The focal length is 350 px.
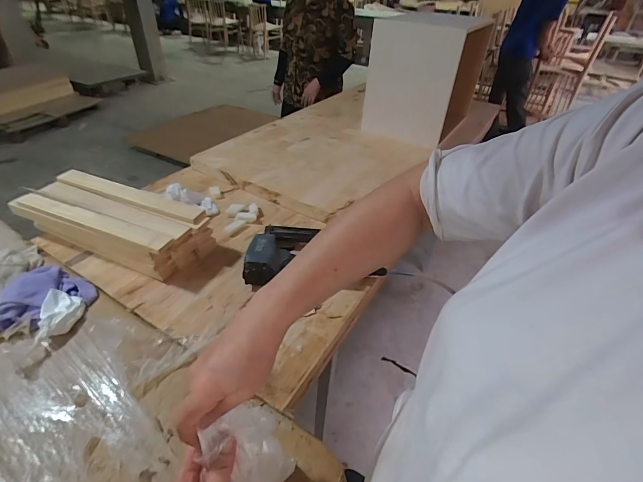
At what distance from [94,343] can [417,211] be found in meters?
0.54

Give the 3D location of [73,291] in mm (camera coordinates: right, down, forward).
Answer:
(-439, 90, 625)

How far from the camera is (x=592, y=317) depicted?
0.623 feet

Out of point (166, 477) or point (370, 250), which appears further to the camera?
point (166, 477)

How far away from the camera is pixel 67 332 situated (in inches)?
22.63

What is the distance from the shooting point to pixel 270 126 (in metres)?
1.22

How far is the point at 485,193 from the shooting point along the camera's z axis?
11.56 inches

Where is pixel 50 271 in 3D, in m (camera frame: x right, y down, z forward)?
(-0.480, 0.054, 0.627)

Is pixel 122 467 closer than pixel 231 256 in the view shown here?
Yes

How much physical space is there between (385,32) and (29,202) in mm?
1045

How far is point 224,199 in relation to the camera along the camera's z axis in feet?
3.01

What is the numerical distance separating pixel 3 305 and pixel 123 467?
0.35 m

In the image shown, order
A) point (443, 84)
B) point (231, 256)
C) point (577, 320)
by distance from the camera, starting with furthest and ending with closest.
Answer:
point (443, 84) → point (231, 256) → point (577, 320)

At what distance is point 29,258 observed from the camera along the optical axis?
67.9 centimetres

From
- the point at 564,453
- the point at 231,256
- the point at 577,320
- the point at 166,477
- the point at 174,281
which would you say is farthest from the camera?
the point at 231,256

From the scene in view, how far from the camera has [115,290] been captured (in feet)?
2.14

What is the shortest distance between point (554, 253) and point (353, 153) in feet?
2.98

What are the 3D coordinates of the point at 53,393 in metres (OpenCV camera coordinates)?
(-0.378, 0.216, 0.499)

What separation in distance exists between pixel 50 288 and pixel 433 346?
64.9cm

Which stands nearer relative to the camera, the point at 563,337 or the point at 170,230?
the point at 563,337

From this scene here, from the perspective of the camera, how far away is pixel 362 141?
1.17 metres

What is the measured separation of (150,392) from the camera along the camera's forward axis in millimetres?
508

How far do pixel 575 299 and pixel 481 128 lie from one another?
1.37 metres
